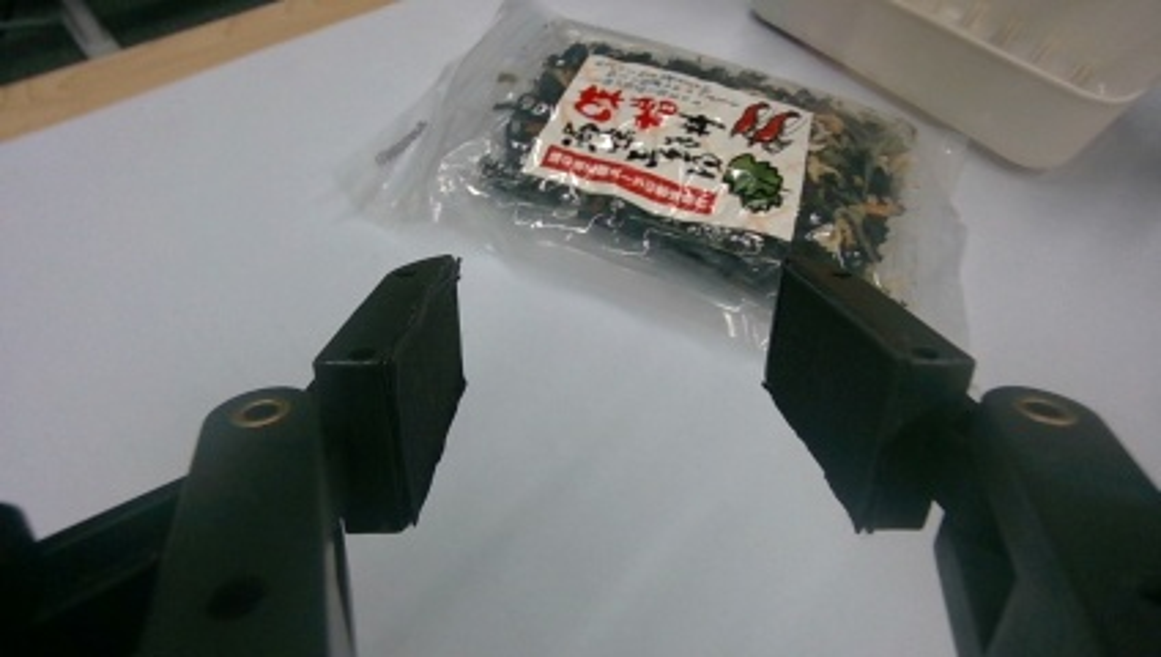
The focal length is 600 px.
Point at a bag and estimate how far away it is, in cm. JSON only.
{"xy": [658, 165], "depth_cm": 26.8}
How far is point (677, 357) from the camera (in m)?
0.238
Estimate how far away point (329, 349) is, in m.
0.078
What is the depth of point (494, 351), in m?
0.231
